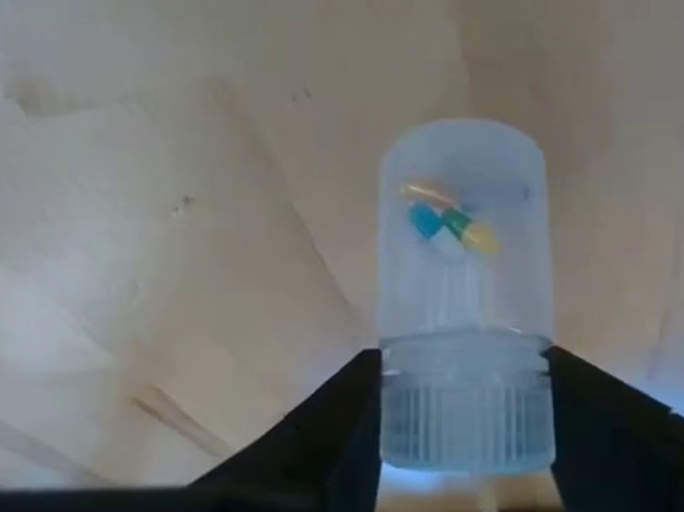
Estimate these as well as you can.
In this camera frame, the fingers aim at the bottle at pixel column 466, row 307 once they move up.
